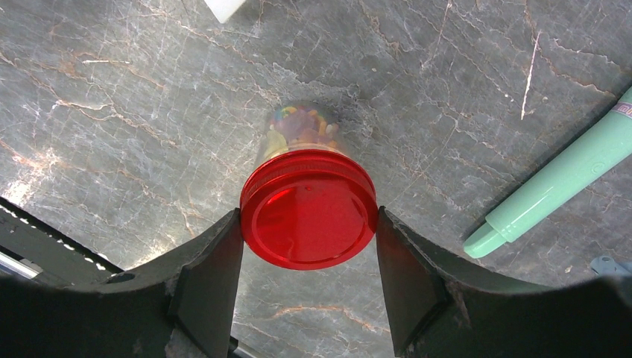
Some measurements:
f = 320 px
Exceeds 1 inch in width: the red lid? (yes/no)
Yes.
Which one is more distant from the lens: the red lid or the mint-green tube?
The mint-green tube.
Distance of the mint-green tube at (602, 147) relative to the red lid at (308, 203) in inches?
Around 10.4 inches.
